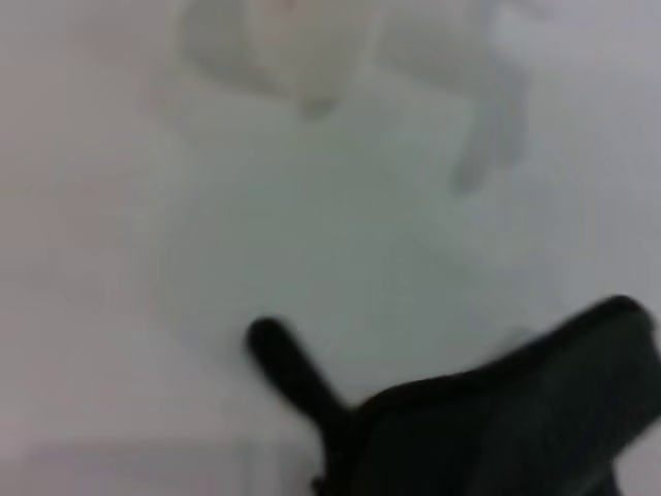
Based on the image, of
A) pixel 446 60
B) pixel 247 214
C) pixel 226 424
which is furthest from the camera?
pixel 446 60

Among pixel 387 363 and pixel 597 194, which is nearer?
pixel 387 363

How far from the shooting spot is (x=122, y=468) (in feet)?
0.66

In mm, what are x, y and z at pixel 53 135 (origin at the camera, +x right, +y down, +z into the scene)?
(-107, -46, 252)

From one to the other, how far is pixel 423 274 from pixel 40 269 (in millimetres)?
140

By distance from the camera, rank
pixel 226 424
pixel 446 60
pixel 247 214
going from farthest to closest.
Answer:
pixel 446 60
pixel 247 214
pixel 226 424

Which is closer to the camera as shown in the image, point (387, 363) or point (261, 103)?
point (387, 363)

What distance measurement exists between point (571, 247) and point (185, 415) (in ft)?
0.53

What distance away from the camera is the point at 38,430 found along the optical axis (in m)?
0.20

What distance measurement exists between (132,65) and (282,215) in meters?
0.10

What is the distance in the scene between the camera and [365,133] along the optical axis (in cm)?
26.8

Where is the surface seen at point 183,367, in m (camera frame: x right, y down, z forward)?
(-0.048, 0.040, 0.216)

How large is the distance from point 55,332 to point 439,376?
134 millimetres

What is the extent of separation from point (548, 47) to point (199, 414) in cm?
23.1

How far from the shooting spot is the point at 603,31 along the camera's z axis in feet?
1.02

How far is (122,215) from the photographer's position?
9.42 inches

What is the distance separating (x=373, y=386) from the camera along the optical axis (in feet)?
0.72

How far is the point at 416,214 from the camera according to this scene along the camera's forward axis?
253 mm

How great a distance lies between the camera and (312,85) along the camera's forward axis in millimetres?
276

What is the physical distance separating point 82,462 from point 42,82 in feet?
0.51

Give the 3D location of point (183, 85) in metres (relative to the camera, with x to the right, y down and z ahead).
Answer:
(-0.060, -0.071, 0.269)

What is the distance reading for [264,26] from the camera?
0.947ft

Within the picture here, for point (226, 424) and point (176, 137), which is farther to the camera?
point (176, 137)
